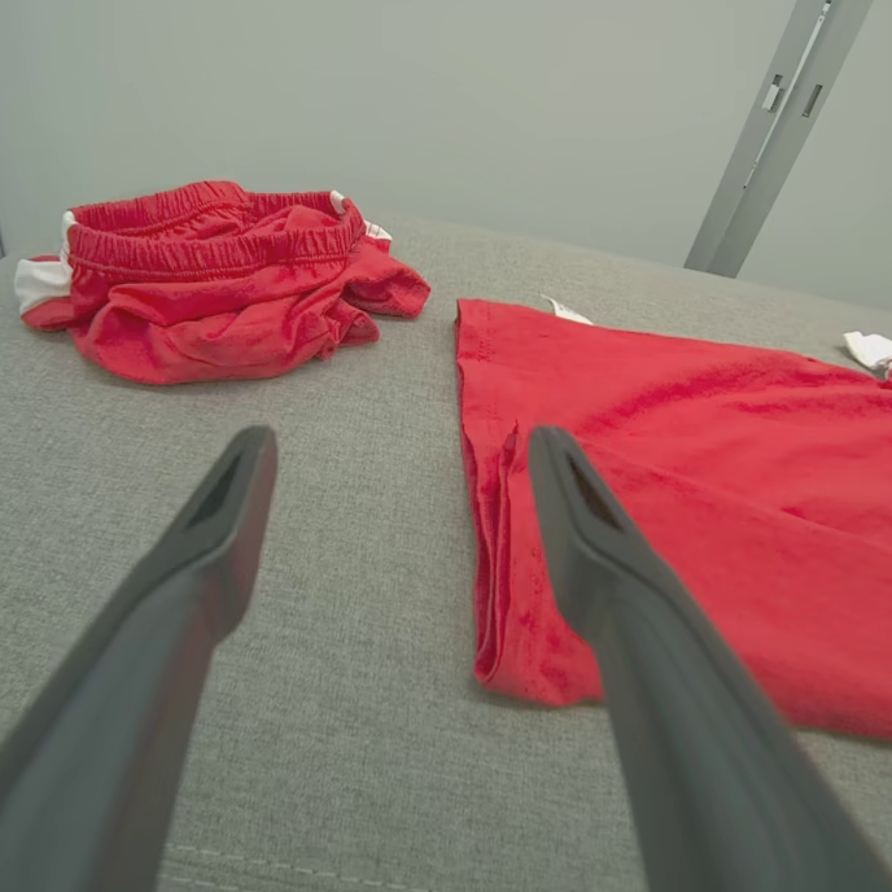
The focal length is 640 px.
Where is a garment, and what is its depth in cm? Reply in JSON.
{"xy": [211, 281], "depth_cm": 29.5}
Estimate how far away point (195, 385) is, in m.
0.297
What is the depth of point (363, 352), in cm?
33.4
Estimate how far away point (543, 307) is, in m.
0.402
